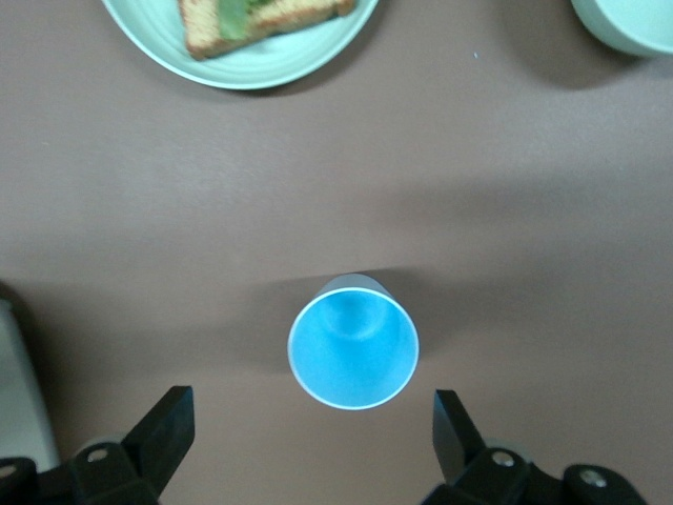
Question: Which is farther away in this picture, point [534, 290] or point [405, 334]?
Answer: point [534, 290]

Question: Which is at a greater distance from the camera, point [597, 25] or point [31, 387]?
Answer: point [31, 387]

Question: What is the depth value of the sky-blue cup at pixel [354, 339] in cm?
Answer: 32.5

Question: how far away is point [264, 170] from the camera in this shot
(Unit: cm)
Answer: 30.3

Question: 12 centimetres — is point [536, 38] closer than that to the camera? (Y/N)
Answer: N

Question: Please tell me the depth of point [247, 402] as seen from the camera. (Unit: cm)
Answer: 34.0

